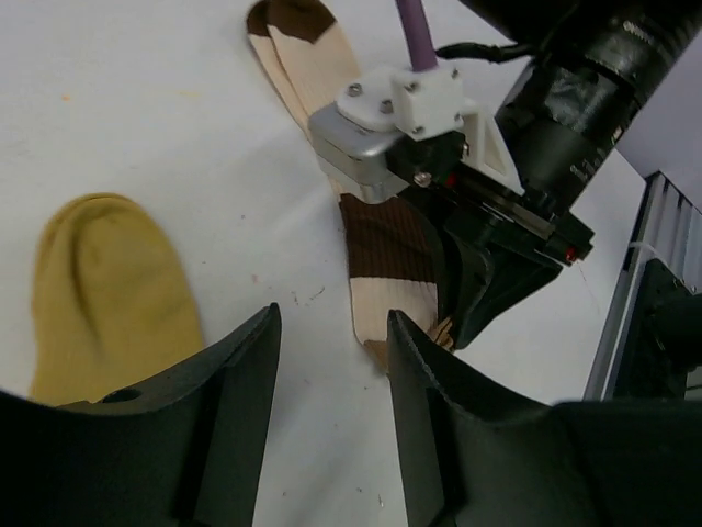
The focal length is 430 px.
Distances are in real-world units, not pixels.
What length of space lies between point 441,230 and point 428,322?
0.340ft

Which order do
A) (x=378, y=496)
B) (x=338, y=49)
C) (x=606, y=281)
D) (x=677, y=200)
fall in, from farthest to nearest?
(x=677, y=200)
(x=606, y=281)
(x=338, y=49)
(x=378, y=496)

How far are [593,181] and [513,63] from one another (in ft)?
0.566

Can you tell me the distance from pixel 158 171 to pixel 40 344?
0.381 ft

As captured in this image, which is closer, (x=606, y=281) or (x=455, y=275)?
(x=455, y=275)

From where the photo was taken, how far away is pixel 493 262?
0.197 metres

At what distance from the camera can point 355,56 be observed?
1.251ft

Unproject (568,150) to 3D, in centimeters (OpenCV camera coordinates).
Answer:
(9.6, -5.0, 18.6)

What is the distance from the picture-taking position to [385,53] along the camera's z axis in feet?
1.325

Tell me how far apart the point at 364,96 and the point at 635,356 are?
1.199 feet

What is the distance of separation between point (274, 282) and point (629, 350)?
327 mm

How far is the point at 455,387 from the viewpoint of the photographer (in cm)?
8.2

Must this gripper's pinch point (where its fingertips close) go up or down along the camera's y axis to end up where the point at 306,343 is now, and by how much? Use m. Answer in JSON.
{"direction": "down", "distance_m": 0.028}

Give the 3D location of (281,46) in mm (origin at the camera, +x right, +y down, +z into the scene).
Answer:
(-53, -170, 331)

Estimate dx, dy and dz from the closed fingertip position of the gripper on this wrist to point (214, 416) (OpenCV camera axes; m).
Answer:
(-0.019, 0.010, -0.069)

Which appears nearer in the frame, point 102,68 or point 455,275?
point 455,275

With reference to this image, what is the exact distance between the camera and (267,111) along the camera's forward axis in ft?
1.014

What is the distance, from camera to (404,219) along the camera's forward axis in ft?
1.049

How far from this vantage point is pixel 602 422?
1.29 inches

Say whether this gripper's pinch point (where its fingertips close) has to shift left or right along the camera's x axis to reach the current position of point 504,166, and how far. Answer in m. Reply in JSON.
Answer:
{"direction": "right", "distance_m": 0.065}

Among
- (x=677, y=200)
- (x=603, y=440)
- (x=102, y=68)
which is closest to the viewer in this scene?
(x=603, y=440)

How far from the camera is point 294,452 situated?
0.742 ft

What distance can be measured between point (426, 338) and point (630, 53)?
155mm

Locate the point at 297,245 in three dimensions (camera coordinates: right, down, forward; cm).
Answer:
(-3.3, -1.3, 27.7)

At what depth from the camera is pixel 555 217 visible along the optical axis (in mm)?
173

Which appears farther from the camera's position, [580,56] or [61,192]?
[61,192]

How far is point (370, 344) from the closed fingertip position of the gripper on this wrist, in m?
0.126
